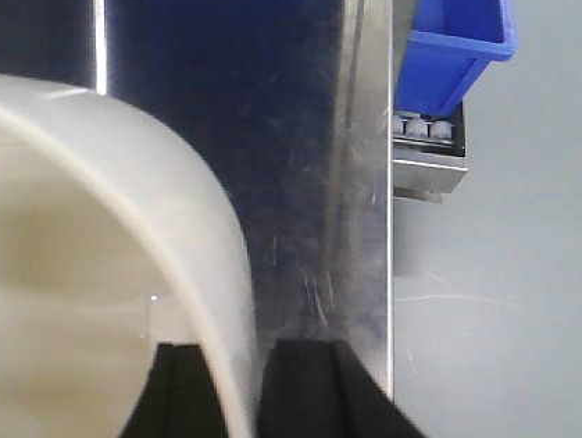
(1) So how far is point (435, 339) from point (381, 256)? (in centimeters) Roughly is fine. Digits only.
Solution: 79
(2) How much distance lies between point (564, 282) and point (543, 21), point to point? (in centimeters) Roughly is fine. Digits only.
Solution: 53
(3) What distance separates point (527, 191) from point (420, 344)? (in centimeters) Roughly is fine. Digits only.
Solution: 33
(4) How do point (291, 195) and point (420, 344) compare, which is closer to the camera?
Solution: point (291, 195)
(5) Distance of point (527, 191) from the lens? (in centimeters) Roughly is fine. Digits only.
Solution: 119
